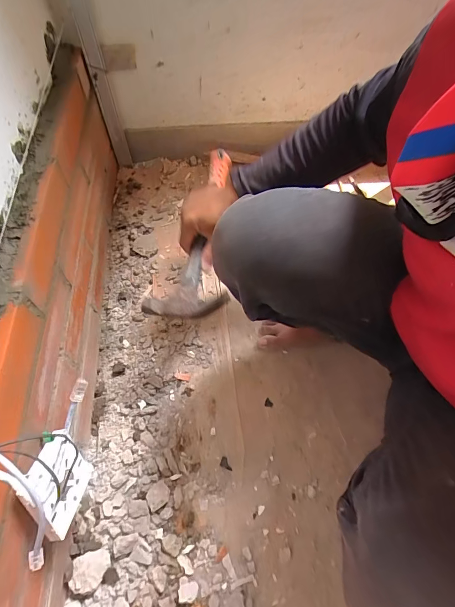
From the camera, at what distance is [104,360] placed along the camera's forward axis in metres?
0.643

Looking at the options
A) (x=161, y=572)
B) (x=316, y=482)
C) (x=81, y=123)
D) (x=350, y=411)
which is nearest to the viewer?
(x=161, y=572)

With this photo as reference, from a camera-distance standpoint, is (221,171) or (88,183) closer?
(221,171)

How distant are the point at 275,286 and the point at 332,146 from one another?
0.826ft

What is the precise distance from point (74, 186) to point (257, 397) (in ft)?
1.621

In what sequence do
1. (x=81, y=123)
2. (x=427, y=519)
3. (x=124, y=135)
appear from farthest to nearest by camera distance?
(x=124, y=135) > (x=81, y=123) > (x=427, y=519)

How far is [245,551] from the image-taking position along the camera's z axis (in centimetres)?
50.2

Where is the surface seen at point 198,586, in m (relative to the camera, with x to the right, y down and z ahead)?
(-0.041, 0.399, 0.473)

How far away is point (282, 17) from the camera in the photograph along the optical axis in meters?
0.674

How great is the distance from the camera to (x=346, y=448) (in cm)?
58.7

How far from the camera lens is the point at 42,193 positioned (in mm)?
480

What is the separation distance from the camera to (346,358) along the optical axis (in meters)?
0.651

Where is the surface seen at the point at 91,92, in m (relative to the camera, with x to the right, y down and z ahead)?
(-0.279, -0.434, 0.691)

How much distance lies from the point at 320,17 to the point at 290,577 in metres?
1.010

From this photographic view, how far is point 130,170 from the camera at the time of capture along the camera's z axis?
88.0 cm

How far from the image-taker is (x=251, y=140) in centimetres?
89.1

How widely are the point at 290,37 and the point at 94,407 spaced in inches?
32.91

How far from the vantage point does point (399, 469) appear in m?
0.258

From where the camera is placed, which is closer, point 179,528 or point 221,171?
point 179,528

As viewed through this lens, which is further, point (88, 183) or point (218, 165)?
point (88, 183)

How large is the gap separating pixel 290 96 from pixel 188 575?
973mm

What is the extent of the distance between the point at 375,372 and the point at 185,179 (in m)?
0.645

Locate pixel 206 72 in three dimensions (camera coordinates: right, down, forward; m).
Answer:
(-0.048, -0.525, 0.763)
